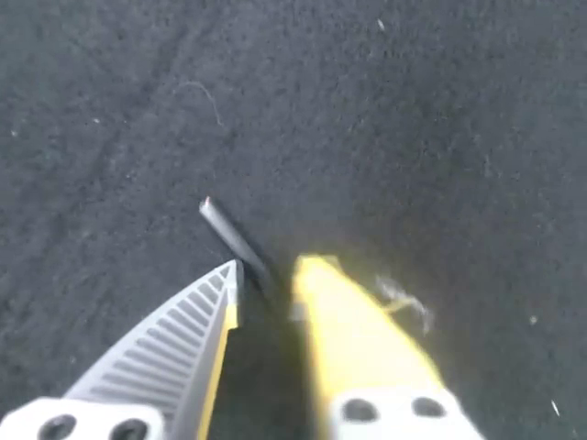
<question>Report the depth value at the spot at [474, 268].</question>
<answer>~12.7 centimetres</answer>
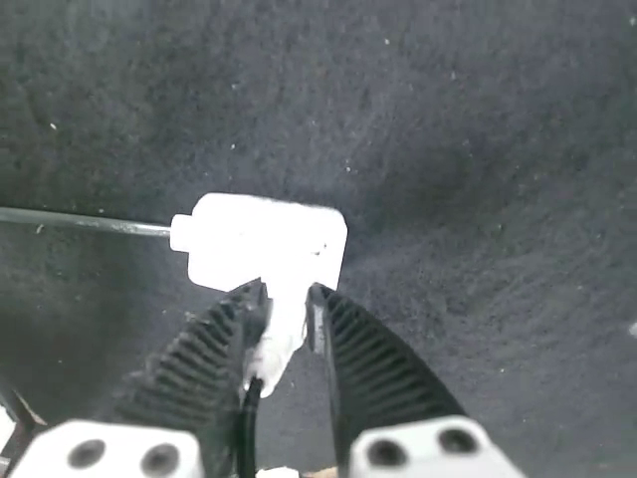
<question>Report the depth value at the spot at [612, 122].</question>
<answer>~12.7 centimetres</answer>
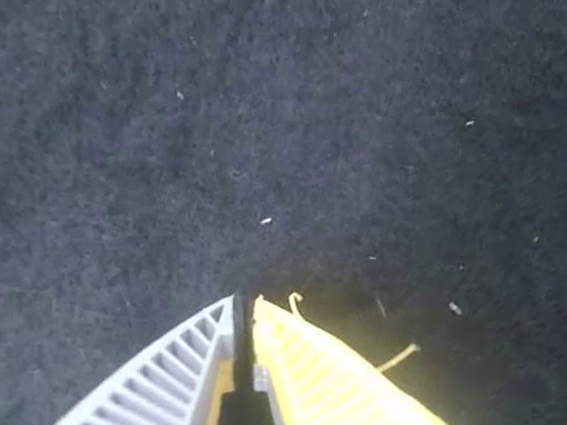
<question>Report the depth value at the spot at [376, 182].</question>
<answer>~13.3 centimetres</answer>
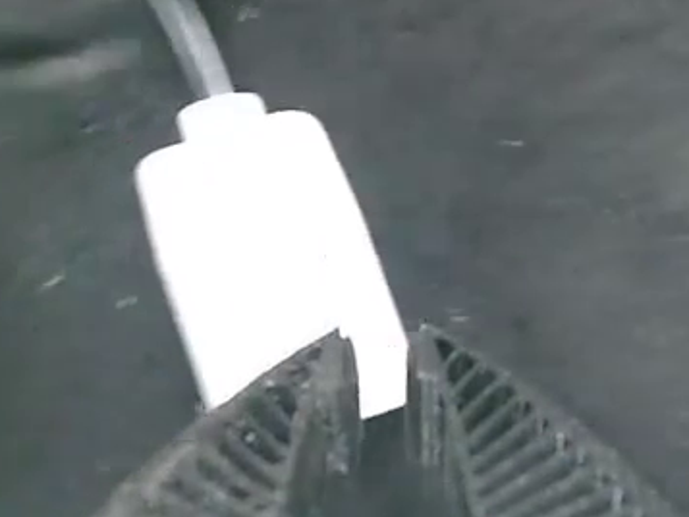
<question>Report the depth value at the spot at [404, 267].</question>
<answer>~15.1 centimetres</answer>
